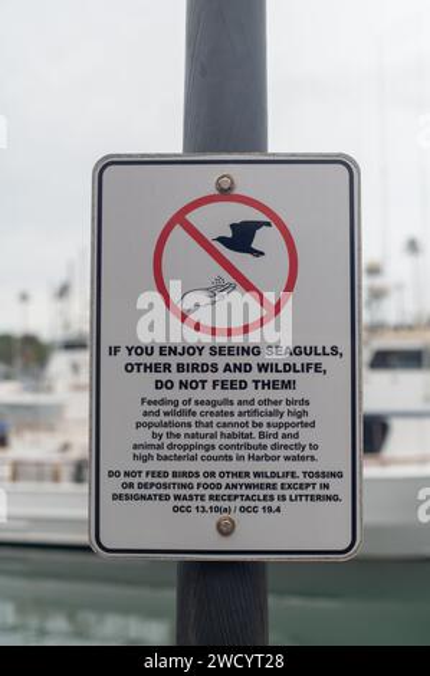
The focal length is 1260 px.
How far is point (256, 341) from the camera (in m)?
1.41
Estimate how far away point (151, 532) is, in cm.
142.5
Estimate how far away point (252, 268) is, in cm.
141.9
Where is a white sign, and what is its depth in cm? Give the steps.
Location: (226, 357)
Endpoints: (226, 156), (226, 558)
Apparent size = 558 - 156 = 402 px
Real size ≈ 45.5 cm
Distance from the camera = focal length * real size / apparent size = 1260 * 45.5 / 402 = 142.6 cm
